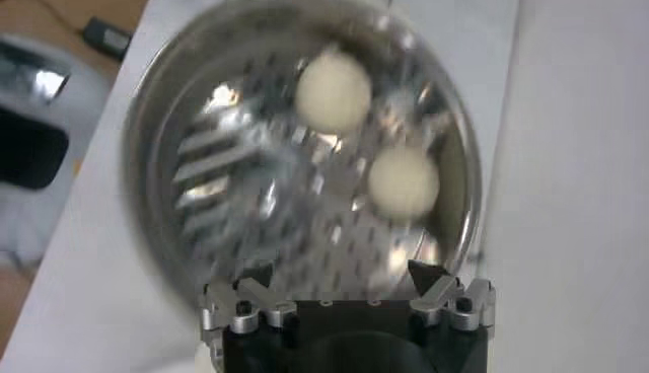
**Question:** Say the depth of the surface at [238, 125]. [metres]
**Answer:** 0.323 metres

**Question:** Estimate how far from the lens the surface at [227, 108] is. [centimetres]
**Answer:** 32.1 centimetres

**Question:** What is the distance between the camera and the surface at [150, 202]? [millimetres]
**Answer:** 273 millimetres

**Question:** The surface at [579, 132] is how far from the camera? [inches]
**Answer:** 19.2 inches

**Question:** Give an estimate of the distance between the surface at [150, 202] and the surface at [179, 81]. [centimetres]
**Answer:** 10.8 centimetres

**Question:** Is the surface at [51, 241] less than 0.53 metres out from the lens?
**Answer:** yes

